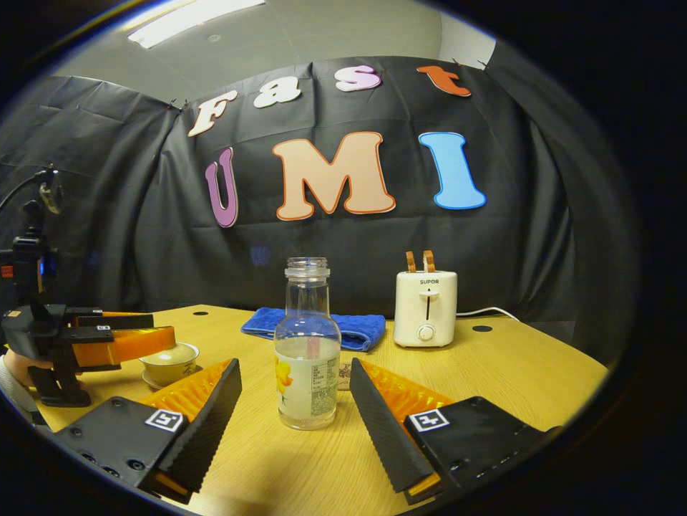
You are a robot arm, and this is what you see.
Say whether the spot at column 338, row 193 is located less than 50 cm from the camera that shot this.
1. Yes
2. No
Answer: 2
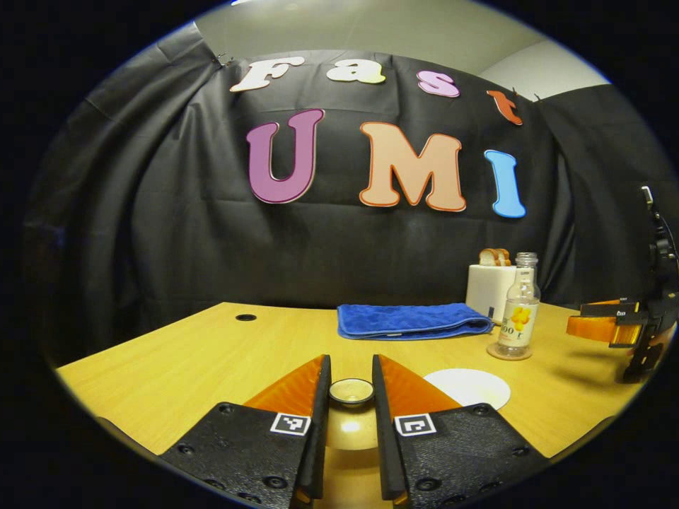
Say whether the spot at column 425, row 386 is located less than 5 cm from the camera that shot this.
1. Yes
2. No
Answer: 2
